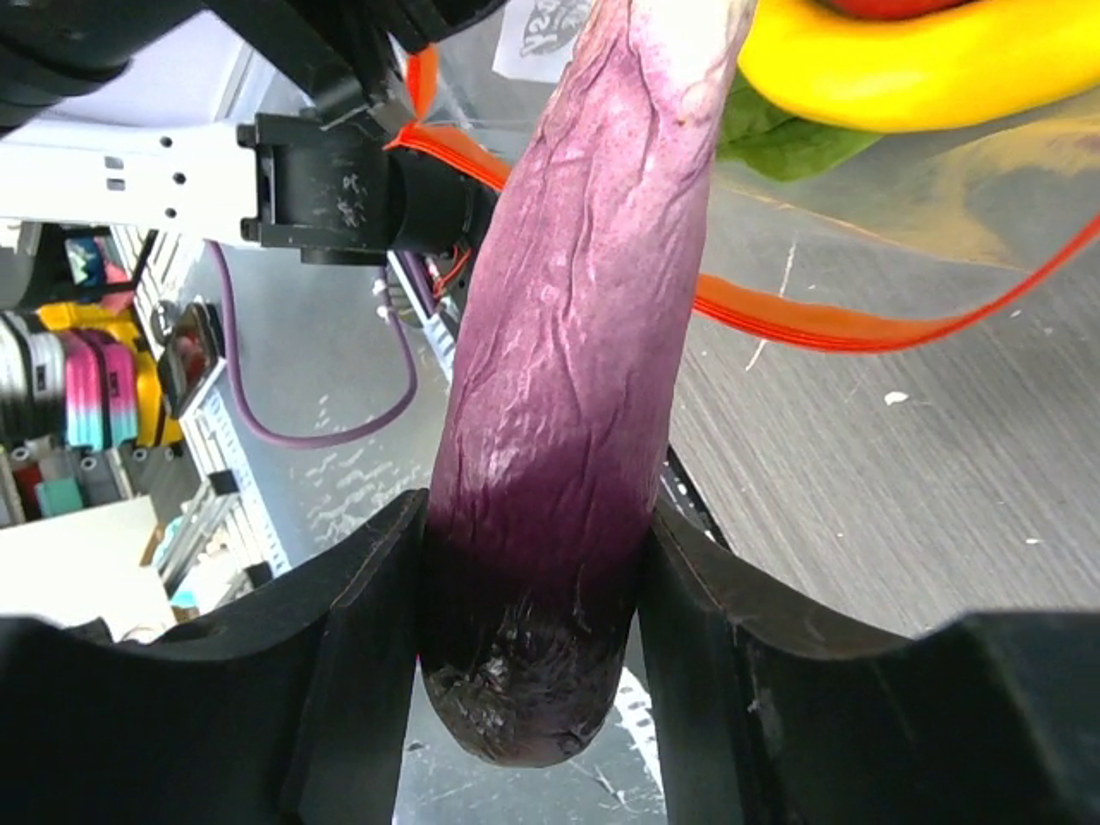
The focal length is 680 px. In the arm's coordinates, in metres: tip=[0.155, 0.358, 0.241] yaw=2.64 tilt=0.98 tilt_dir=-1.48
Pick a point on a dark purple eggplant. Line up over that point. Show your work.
Dark purple eggplant: pixel (576, 344)
Spot straight below the gripper: (840, 416)
Error right in the image ≈ 0.030 m, after correcting for the viewing angle (in raw pixels, the point is left of the landing spot)
Error up in the image ≈ 0.034 m
Image right, in the arm's axes = (cos(yaw), sin(yaw)) = (cos(2.64), sin(2.64)) = (-0.877, 0.481)
Image up, in the arm's axes = (-sin(yaw), cos(yaw)) = (-0.481, -0.877)
Move = error right × image right + error up × image up = 0.030 × (-0.877, 0.481) + 0.034 × (-0.481, -0.877) = (-0.043, -0.015) m
Goal = tip + move = (0.155, 0.358) + (-0.043, -0.015) = (0.112, 0.343) m
Distance to move = √((-0.043)² + (-0.015)²) = 0.046 m
Lined up to begin with (within 0.02 m)? 0.046 ≥ 0.02, so no
